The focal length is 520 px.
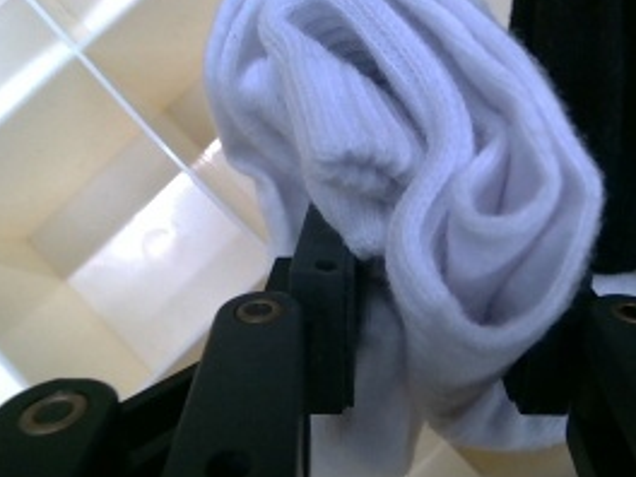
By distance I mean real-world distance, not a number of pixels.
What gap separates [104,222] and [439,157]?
4.80 inches

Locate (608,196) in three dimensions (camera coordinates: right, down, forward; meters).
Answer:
(0.052, -0.008, 0.087)

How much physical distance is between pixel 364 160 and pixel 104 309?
0.117 meters

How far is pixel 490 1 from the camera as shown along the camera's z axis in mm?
157

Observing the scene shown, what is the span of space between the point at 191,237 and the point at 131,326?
0.032m

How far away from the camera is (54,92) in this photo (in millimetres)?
126

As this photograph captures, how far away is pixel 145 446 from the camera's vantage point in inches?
2.68

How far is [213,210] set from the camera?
0.164 m

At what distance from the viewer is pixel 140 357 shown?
16.5cm

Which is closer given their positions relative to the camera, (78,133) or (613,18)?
(613,18)

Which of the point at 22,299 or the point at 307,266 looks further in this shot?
the point at 22,299

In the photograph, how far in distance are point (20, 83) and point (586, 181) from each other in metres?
0.167

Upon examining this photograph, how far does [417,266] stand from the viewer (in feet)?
0.245

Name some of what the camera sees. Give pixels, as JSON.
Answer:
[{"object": "rolled white sock", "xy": [417, 186]}]

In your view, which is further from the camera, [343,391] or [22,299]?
[22,299]

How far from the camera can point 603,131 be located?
3.37 inches

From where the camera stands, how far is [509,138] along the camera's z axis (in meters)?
0.076

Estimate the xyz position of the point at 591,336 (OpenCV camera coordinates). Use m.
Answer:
(0.039, 0.014, 0.070)
